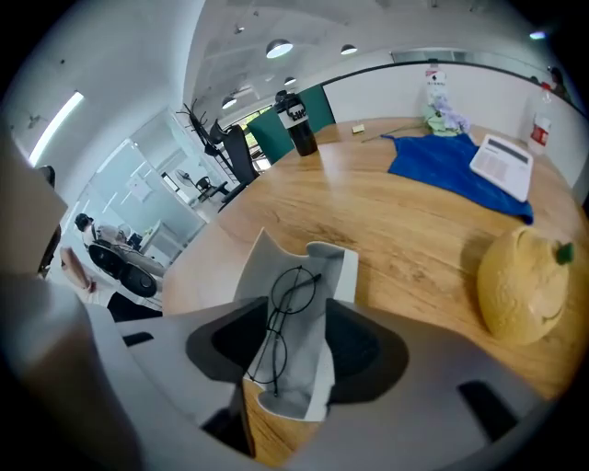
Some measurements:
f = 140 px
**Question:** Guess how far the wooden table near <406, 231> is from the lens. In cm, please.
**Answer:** Around 13.6 cm.

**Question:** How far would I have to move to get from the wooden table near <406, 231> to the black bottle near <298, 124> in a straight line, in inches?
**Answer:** Around 15.0 in.

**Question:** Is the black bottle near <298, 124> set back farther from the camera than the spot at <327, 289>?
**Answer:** Yep.

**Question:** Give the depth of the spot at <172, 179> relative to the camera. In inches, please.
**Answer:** Around 123.0 in.

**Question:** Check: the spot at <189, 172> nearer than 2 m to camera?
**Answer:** Nope.

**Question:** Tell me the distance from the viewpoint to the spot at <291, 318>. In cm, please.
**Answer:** Around 13.5 cm.

